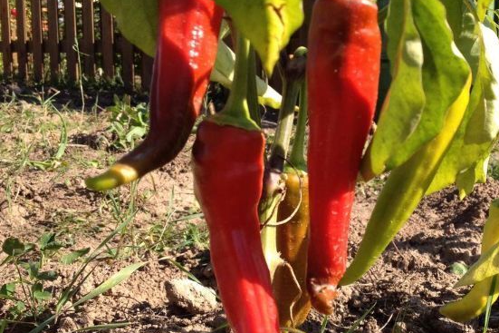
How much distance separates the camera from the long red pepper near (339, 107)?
About 44.3 centimeters
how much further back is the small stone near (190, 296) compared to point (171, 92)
About 31.5 centimeters
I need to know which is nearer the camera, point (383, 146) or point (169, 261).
Point (383, 146)
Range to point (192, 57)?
About 44.8 centimeters
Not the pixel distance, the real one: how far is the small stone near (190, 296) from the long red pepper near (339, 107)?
About 35.7 centimeters
